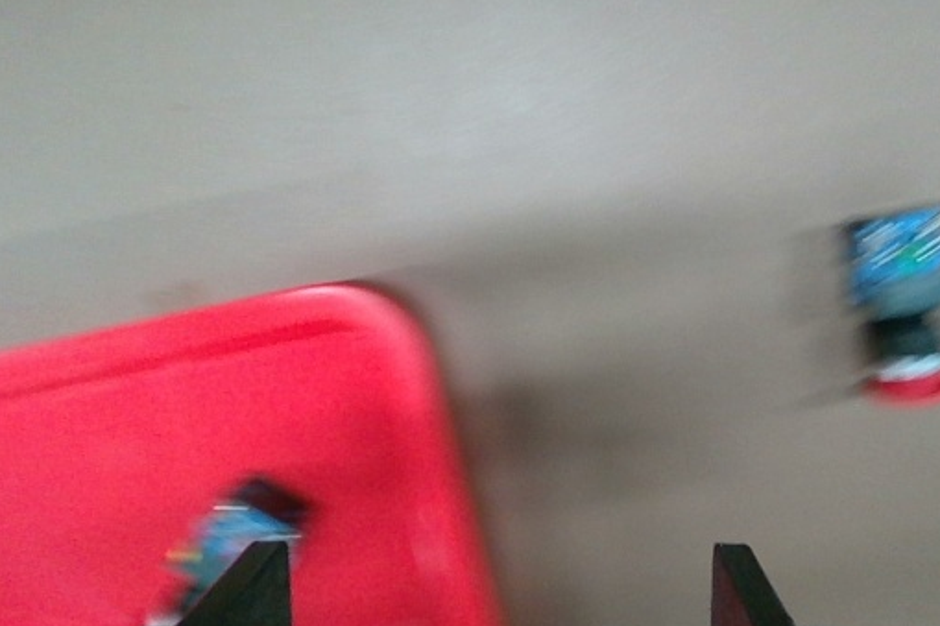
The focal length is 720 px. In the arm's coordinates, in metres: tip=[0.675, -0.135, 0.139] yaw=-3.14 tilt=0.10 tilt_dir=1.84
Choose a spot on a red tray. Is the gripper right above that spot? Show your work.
Red tray: at (96, 442)
Spot straight below the gripper: (516, 370)
Error right in the picture ≈ -0.181 m
Error up in the picture ≈ -0.027 m
Picture right, in the arm's axes = (cos(yaw), sin(yaw)) = (cos(-3.14), sin(-3.14)) = (-1.000, -0.002)
Picture up, in the arm's axes = (-sin(yaw), cos(yaw)) = (0.002, -1.000)
Move = error right * picture right + error up * picture up = -0.181 * (-1.000, -0.002) + (-0.027) * (0.002, -1.000) = (0.181, 0.027) m
Target = tip + move = (0.675, -0.135) + (0.181, 0.027) = (0.856, -0.108) m
Distance to move = sqrt(0.181^2 + 0.027^2) = 0.183 m
Lined up (within 0.02 m)? 0.183 >= 0.02, so no
